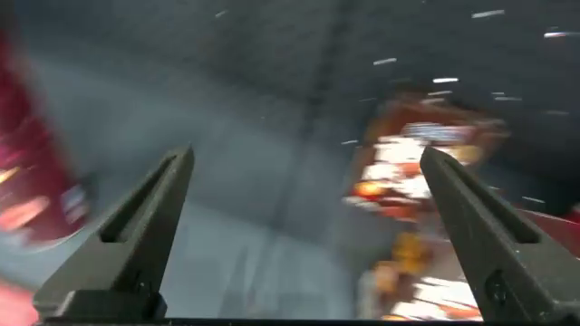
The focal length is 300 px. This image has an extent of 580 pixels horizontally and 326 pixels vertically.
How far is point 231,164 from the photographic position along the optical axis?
0.398 meters

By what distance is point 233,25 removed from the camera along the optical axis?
0.375 m

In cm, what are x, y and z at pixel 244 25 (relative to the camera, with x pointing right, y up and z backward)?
(-5.7, 16.8, -37.2)

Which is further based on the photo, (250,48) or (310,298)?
(250,48)

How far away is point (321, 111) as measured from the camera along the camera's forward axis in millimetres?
432

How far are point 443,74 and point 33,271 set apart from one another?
0.475 metres

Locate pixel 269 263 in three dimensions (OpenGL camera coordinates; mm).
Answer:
(-22, -110, -316)

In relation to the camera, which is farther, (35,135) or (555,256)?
(35,135)

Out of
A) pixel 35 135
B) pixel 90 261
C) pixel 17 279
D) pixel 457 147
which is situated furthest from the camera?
pixel 457 147

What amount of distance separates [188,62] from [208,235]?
0.812ft

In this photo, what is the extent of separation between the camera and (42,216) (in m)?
0.247

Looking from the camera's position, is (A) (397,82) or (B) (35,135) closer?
(B) (35,135)

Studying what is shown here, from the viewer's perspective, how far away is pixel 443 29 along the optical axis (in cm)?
33.2

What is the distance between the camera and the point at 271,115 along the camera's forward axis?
44.9cm

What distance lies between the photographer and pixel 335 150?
0.445 m

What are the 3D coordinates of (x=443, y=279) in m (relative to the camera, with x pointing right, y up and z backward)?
(0.124, -0.097, -0.239)

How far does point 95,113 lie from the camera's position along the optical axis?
0.420 m

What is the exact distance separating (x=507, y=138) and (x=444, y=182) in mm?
388

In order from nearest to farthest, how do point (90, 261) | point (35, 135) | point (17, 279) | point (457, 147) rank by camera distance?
point (90, 261)
point (35, 135)
point (17, 279)
point (457, 147)

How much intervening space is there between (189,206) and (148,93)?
223 millimetres

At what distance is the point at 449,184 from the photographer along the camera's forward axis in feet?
0.337

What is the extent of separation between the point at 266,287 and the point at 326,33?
0.296 m
